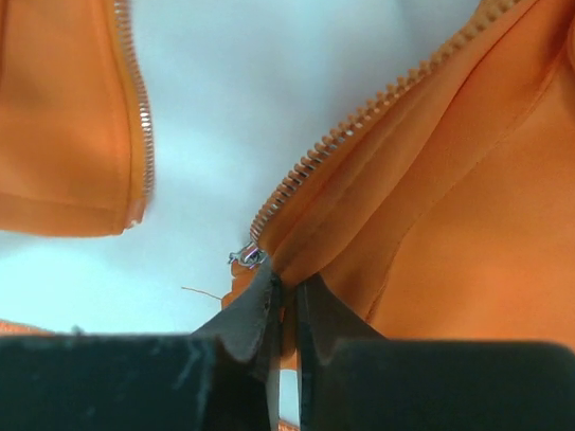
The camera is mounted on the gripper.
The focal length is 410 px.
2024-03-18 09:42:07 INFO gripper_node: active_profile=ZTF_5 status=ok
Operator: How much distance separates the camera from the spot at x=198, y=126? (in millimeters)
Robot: roughly 198 mm
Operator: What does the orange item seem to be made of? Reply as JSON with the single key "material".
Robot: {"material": "fabric"}
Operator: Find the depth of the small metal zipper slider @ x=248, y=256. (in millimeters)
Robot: roughly 195 mm
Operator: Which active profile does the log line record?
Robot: The active profile recorded is ZTF_5.
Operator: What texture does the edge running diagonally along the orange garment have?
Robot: Ridged, with small interlocking teeth
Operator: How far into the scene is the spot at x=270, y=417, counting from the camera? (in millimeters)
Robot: roughly 63 mm
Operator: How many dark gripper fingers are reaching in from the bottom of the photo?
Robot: There are two dark gripper fingers.
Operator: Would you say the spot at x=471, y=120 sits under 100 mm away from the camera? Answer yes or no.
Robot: no
